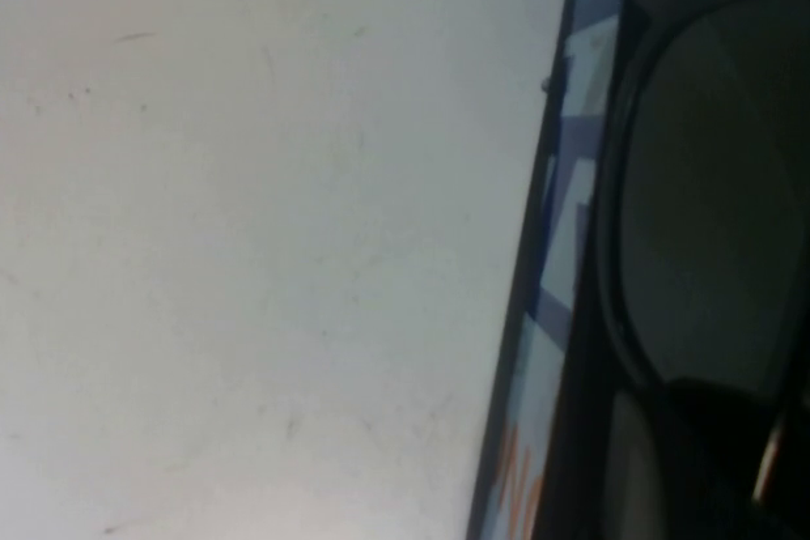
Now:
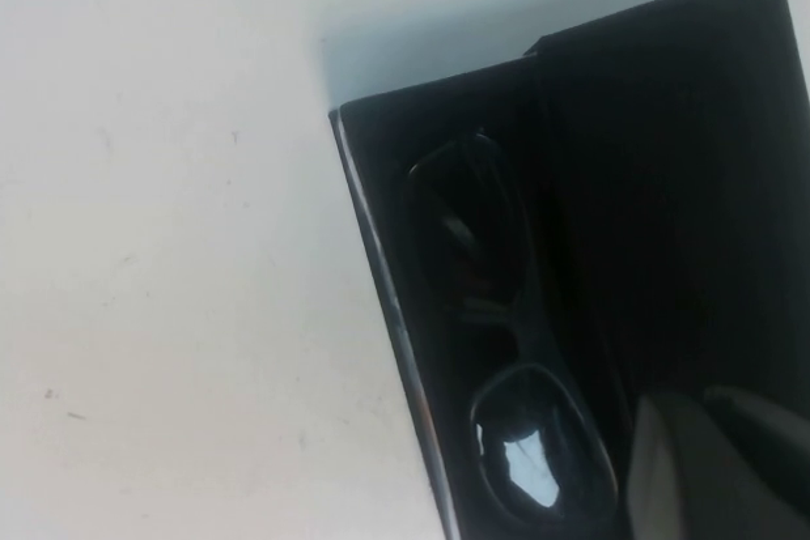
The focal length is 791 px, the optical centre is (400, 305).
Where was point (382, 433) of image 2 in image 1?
[413, 458]
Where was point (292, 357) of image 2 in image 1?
[327, 294]
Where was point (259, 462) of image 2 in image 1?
[216, 426]
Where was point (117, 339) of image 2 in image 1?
[68, 154]
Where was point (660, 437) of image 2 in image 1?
on the gripper
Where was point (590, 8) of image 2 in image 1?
out of view
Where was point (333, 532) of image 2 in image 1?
out of view
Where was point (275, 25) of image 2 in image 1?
out of view
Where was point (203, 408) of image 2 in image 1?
[163, 315]
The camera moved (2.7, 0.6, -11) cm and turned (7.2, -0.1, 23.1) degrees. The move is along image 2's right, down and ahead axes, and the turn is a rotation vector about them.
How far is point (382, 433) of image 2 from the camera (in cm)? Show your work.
In image 1: (413, 458)
Lens distortion: small
Corrected for the turn = (413, 458) rotated by (-7.2, 0.1, -23.1) degrees = (496, 543)
Parallax in x = 496 - 382 = 114 px
Pixels from centre = 496 - 400 = 96 px
Depth = (focal length · move right - pixels from centre · move ahead) / parallax = (791 · 2.7 - 96 · (-11)) / 114 = (2135.7 - (-1056)) / 114 = 3191.7 / 114 = 28.0 cm
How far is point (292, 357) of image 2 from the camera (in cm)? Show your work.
In image 1: (327, 294)
Lens distortion: small
Corrected for the turn = (327, 294) rotated by (-7.2, 0.1, -23.1) degrees = (349, 421)
Parallax in y = 421 - 357 = 64 px
Pixels from centre = 421 - 305 = 116 px
Depth = (focal length · move down - pixels from centre · move ahead) / parallax = (791 · 0.6 - 116 · (-11)) / 64 = (474.6 - (-1276)) / 64 = 1750.6 / 64 = 27.4 cm
